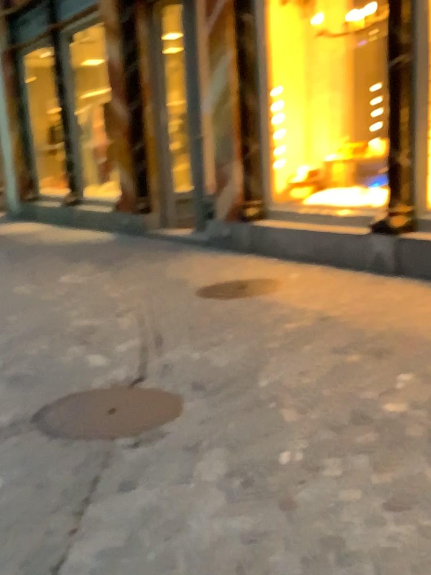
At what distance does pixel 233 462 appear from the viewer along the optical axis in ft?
9.88

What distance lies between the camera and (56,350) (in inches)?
187

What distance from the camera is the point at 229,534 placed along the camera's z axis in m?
2.44

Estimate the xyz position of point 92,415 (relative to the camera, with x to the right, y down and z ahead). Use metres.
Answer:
(-0.59, 0.61, 3.65)

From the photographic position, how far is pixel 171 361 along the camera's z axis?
4.44 m

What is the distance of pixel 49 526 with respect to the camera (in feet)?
8.44

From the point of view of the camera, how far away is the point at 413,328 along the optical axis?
4.61 m

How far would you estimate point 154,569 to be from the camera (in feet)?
7.42

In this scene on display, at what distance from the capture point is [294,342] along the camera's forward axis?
455 cm

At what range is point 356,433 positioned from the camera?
10.4 ft
